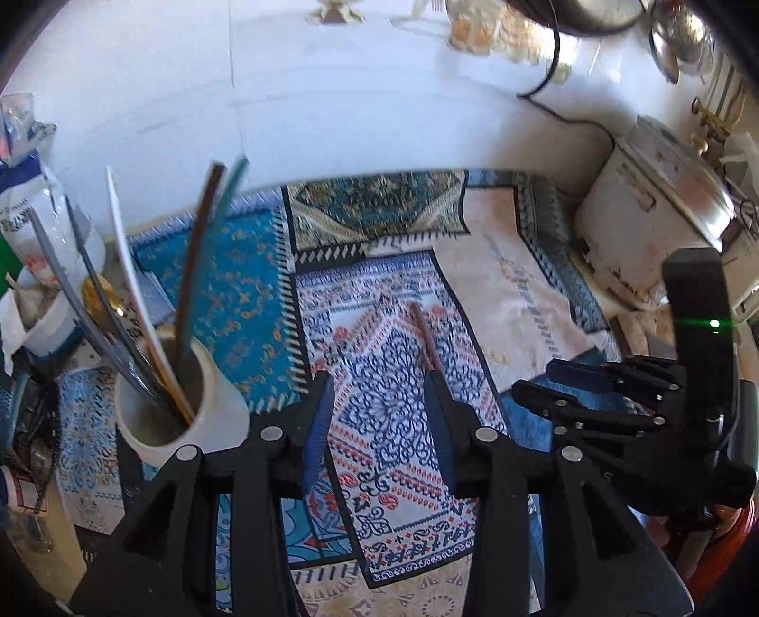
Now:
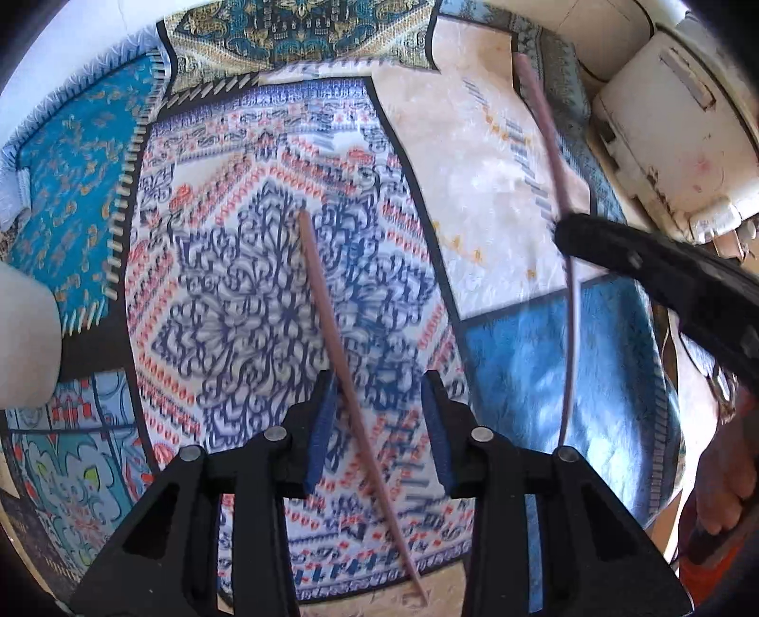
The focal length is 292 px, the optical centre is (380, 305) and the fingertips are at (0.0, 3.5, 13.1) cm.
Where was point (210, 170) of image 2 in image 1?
[356, 319]
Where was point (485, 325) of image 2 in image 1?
[511, 394]
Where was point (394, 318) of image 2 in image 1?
[467, 396]
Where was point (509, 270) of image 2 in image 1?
[521, 364]
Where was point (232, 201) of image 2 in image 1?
[376, 340]
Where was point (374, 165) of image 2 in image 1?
[447, 317]
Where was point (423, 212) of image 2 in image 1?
[475, 341]
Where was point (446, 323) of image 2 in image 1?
[491, 396]
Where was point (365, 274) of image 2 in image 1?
[451, 376]
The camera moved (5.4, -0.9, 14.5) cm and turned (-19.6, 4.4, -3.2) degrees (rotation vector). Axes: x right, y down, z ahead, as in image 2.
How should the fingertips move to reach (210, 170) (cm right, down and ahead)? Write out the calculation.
Match in image 1: (356, 319)
Lens distortion: too large to triangulate
Estimated depth ≈ 13.6 cm
Right of the camera ≈ -9.9 cm
Down from the camera ≈ -7.9 cm
From the fingertips = (right, down, depth) - fingertips = (-9.9, -7.9, 13.6) - (0.0, 3.5, 13.1) = (-9.9, -11.4, 0.5) cm
Between the fingers? no
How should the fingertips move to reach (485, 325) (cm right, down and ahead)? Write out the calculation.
Match in image 1: (511, 394)
Lens distortion: too large to triangulate
Estimated depth ≈ 14.8 cm
Right of the camera ≈ 5.6 cm
Down from the camera ≈ 1.1 cm
From the fingertips = (right, down, depth) - fingertips = (5.6, 1.1, 14.8) - (0.0, 3.5, 13.1) = (5.6, -2.4, 1.7) cm
Between the fingers? no
